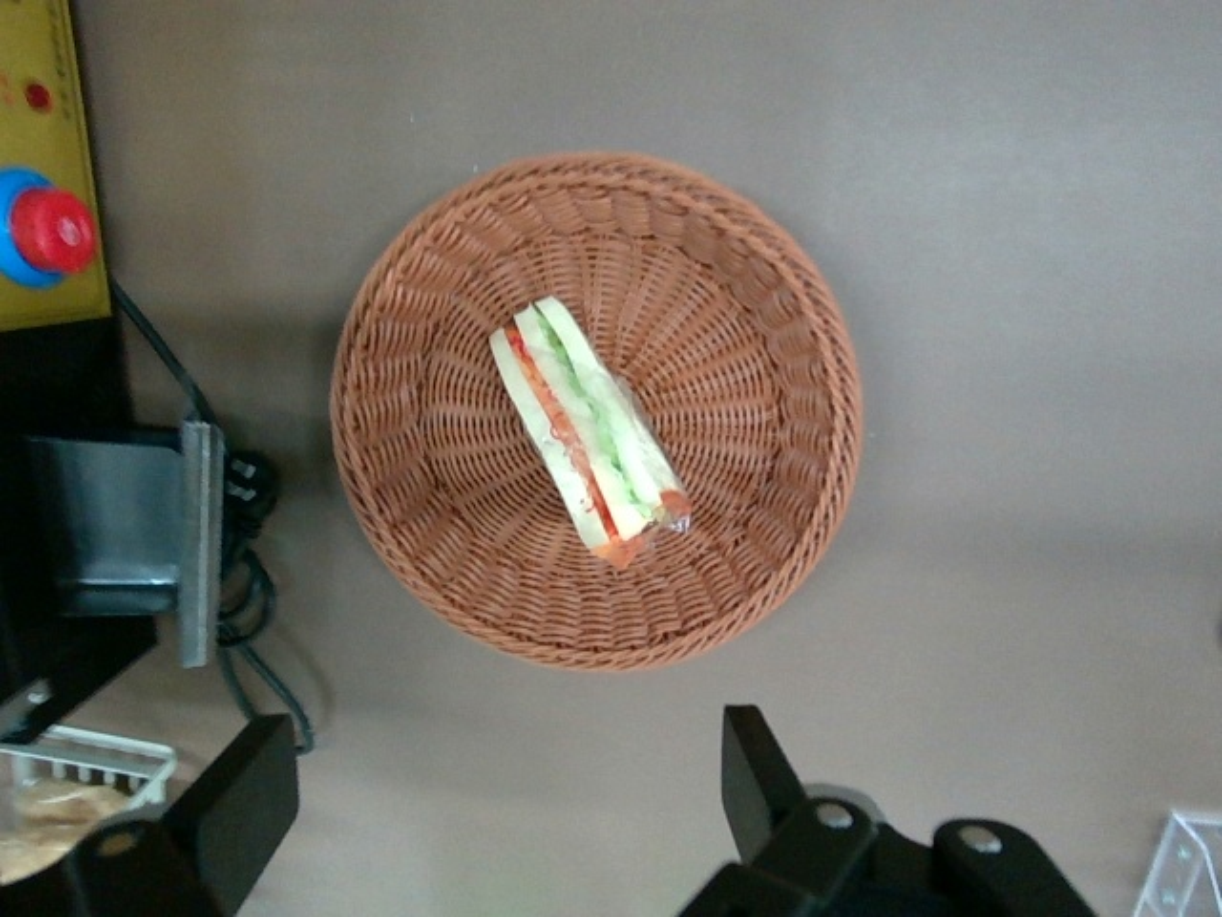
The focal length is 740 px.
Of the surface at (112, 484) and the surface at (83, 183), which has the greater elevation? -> The surface at (112, 484).
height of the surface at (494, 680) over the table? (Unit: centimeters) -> 0.0 centimetres.
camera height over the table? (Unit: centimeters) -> 44.9 centimetres.
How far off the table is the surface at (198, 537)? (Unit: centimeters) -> 7.4 centimetres.
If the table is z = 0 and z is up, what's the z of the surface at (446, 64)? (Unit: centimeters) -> 0.0 centimetres.
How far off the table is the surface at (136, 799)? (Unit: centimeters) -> 3.7 centimetres.
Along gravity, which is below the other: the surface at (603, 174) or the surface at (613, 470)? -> The surface at (603, 174).
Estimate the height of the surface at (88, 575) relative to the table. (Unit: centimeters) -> 6.5 centimetres.
